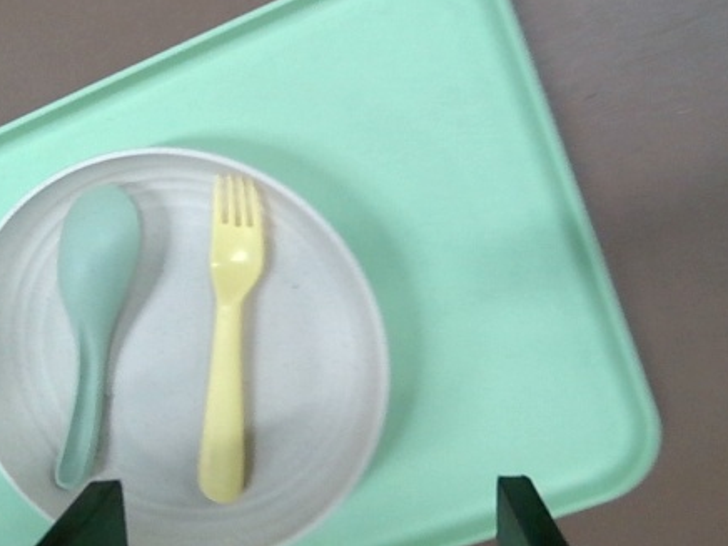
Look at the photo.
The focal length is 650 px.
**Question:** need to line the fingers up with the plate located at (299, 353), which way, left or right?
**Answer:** left

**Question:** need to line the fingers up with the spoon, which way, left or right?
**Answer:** left

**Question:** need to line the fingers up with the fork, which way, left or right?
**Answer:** left

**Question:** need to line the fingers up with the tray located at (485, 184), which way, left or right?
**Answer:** right

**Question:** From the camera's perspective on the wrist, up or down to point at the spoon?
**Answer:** up

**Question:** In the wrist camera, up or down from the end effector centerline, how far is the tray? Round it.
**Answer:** 8 cm up

